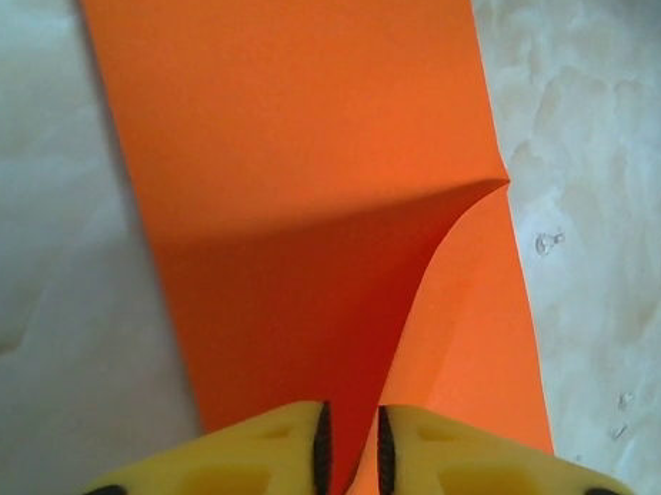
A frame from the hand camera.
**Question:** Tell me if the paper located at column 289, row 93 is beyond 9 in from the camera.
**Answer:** No

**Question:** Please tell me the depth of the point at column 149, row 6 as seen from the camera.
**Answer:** 3.9 in

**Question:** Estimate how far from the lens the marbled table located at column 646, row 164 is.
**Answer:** 7.8 in

